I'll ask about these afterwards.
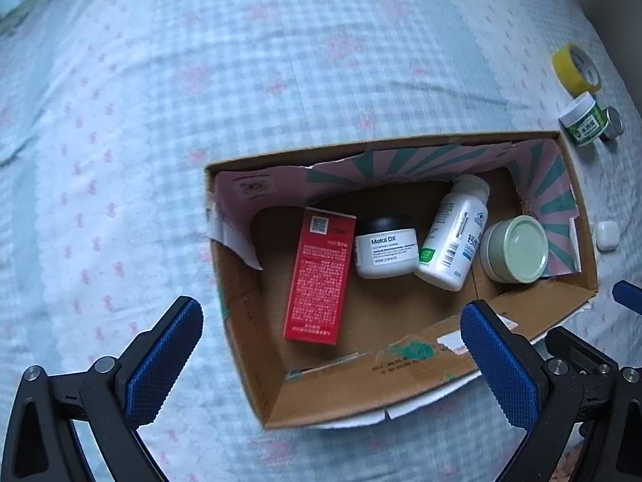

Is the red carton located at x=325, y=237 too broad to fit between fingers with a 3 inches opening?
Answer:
no
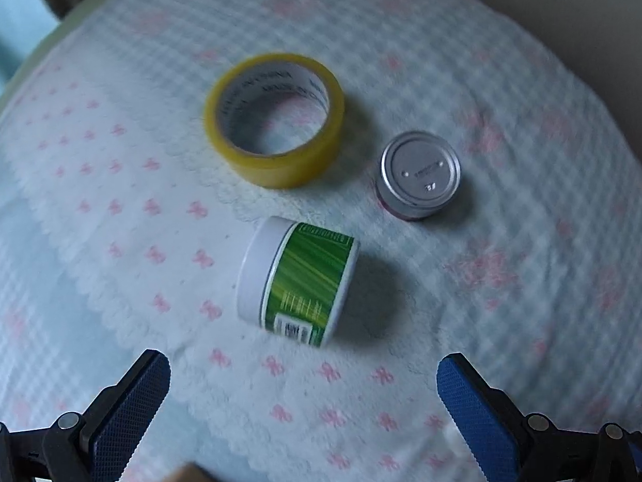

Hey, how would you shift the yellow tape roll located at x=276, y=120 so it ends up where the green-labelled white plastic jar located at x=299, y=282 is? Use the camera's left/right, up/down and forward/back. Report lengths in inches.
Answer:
right: 1 inch, down: 5 inches, back: 3 inches
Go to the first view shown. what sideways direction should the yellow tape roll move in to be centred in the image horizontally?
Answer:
left
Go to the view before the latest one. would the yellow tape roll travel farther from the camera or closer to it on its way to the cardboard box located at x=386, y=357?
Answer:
closer
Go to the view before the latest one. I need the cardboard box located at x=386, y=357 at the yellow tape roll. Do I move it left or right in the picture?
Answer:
right
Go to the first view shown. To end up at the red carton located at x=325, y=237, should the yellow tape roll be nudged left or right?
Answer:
left
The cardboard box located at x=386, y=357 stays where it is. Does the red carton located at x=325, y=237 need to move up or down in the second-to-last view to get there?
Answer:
down
